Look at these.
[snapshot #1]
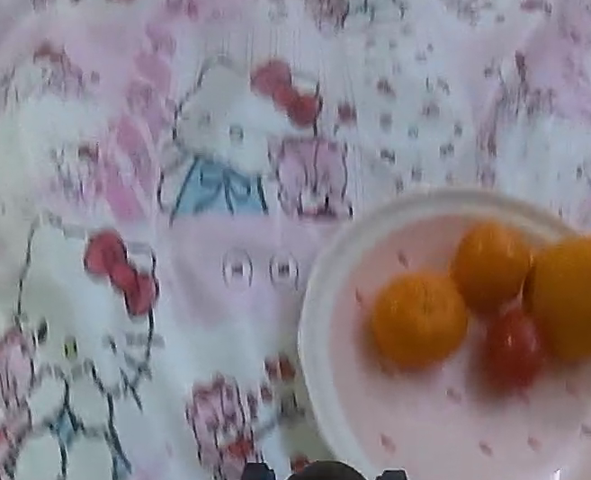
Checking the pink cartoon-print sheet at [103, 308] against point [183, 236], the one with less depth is the pink cartoon-print sheet at [103, 308].
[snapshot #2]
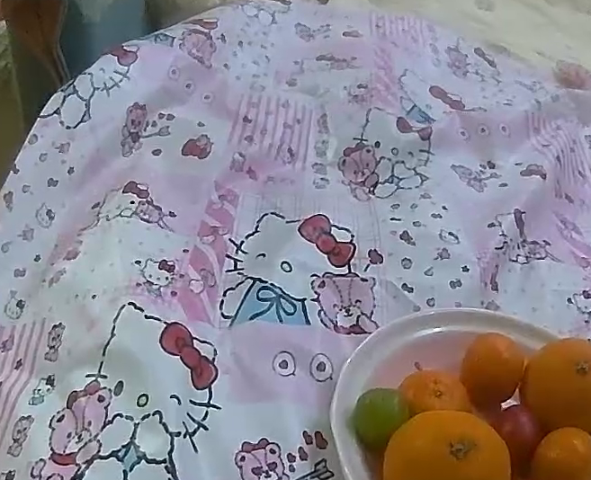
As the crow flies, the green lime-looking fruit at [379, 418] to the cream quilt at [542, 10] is 124 centimeters.
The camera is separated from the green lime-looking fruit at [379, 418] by 27 centimeters.
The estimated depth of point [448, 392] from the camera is 29 centimeters.
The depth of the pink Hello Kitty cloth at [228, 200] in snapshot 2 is 46 centimeters.
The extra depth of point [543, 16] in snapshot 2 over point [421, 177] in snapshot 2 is 64 centimeters.
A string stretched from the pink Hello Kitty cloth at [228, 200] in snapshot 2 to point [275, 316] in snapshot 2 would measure 15 centimeters.
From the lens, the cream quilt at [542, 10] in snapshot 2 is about 117 centimeters away.
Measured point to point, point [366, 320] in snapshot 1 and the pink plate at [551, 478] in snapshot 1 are 12 centimeters apart.
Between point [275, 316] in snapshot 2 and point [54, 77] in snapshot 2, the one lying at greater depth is point [54, 77] in snapshot 2.
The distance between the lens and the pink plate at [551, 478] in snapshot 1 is 23 centimeters.
